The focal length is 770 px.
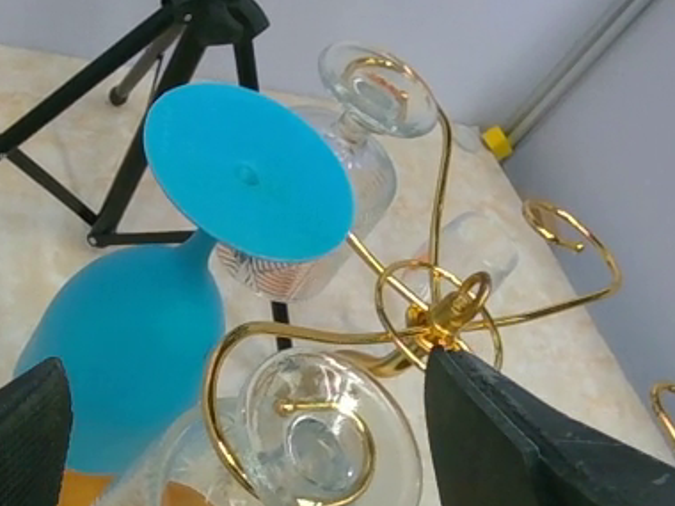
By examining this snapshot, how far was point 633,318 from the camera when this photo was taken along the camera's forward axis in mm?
1004

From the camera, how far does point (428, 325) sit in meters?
0.290

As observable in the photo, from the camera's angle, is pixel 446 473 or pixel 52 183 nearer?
pixel 446 473

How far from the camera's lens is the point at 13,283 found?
1.885 ft

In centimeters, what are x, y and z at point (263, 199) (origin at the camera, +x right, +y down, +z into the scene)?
(-2.4, -1.7, 24.6)

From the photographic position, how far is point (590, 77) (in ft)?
3.494

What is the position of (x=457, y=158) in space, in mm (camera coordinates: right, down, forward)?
(156, -125, 1046)

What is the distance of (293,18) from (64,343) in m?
0.625

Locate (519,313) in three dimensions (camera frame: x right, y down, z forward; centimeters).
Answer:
(20.4, 6.9, 89.9)

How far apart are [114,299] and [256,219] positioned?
86 millimetres

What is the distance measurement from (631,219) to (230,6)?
716 mm

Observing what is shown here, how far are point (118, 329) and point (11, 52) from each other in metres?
0.553

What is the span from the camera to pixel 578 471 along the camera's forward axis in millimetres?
90

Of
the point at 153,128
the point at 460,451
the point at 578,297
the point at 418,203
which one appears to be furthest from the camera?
the point at 578,297

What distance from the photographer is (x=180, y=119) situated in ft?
0.809

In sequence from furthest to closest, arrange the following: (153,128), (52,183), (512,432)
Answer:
(52,183) > (153,128) > (512,432)

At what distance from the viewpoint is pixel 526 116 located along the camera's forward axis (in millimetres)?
1127

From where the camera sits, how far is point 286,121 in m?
0.272

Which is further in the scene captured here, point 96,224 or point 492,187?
point 492,187

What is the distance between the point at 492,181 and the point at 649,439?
37.5 cm

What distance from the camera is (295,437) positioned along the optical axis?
7.70 inches

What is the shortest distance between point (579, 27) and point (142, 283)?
0.887m

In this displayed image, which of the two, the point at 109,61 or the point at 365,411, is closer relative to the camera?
the point at 365,411
